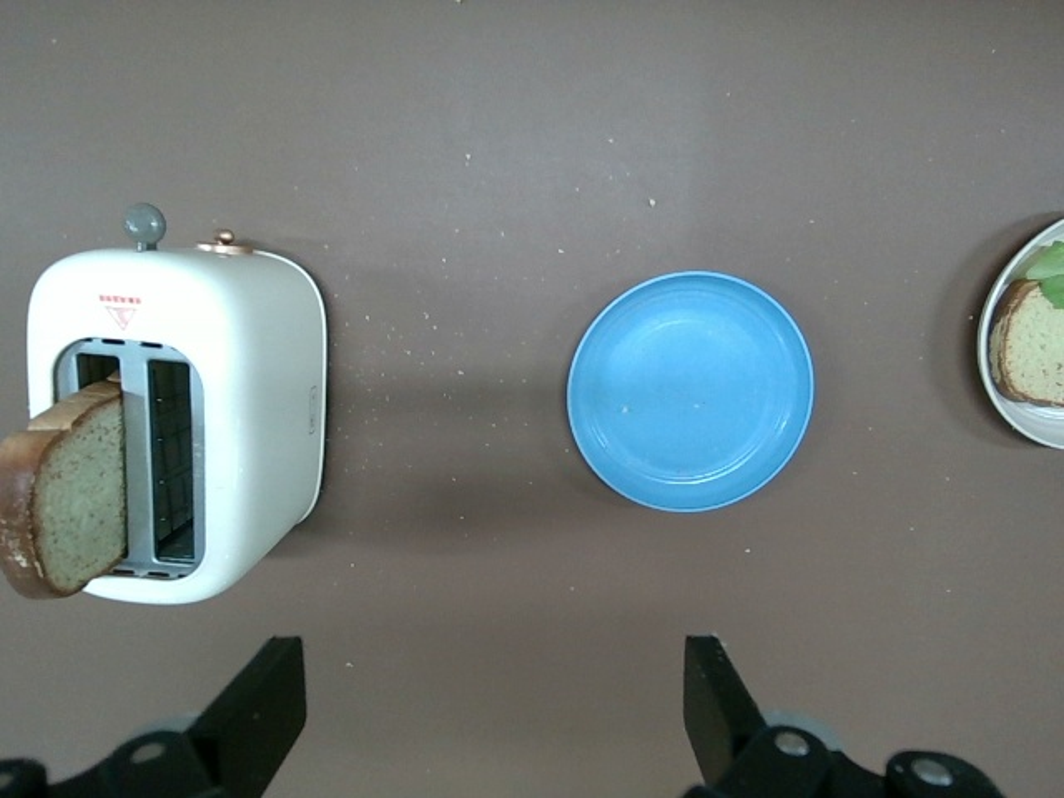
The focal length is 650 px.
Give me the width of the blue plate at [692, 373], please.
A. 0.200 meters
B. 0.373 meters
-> A.
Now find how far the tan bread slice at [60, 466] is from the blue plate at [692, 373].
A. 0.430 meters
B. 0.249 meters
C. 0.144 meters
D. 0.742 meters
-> A.
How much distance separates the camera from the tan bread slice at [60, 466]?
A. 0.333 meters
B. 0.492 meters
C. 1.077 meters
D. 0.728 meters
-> A.
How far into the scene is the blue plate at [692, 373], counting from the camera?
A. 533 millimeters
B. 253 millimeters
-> A.
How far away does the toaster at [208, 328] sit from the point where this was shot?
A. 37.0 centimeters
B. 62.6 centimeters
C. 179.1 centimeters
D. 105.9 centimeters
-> A.
